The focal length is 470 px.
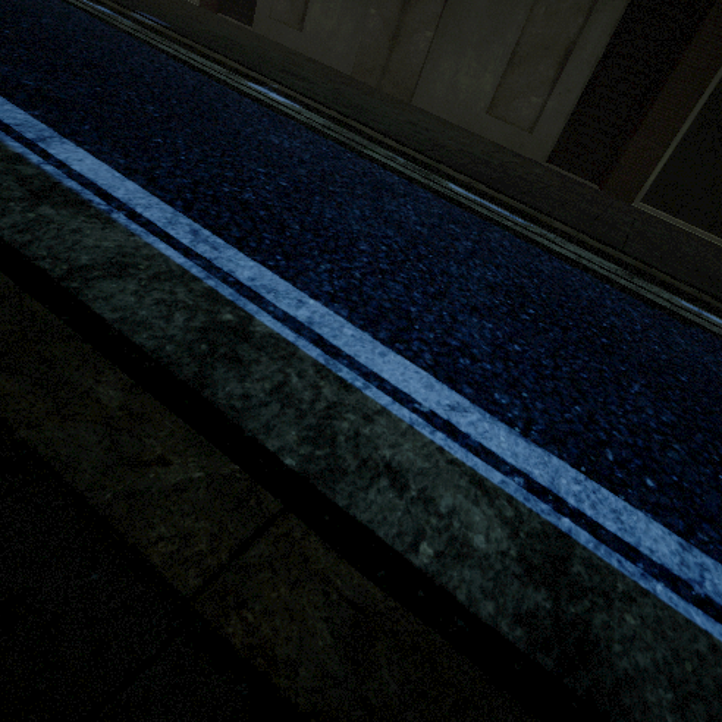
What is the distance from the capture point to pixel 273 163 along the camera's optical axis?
10.6 feet

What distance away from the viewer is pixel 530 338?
231cm

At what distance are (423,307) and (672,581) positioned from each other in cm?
137

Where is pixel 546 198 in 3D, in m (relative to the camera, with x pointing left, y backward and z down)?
(-2.30, -5.63, -2.00)

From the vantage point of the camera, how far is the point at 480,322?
89.5 inches

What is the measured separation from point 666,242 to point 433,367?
19.4 ft

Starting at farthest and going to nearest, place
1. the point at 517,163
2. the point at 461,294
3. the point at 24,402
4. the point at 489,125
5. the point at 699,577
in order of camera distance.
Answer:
the point at 489,125
the point at 517,163
the point at 461,294
the point at 699,577
the point at 24,402

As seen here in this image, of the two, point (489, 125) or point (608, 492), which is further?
point (489, 125)

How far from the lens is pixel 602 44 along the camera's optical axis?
25.3 feet

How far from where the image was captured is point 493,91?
8.83 metres

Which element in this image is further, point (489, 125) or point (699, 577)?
point (489, 125)

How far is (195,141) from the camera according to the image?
3.05m

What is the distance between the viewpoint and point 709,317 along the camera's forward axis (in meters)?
3.83

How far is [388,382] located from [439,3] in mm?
10002

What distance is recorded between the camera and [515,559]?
3.98ft

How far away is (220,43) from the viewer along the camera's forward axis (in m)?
7.13

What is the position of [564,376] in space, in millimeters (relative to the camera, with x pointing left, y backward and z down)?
(-925, -2105, 69)

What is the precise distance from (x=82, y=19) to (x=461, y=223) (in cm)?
496

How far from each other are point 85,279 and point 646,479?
81.4 inches

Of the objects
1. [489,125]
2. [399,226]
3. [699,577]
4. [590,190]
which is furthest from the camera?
[489,125]

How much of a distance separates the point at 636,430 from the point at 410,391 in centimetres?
103

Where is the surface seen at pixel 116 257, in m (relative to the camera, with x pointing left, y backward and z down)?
(0.87, -1.70, -0.37)

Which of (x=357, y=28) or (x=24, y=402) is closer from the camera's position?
(x=24, y=402)
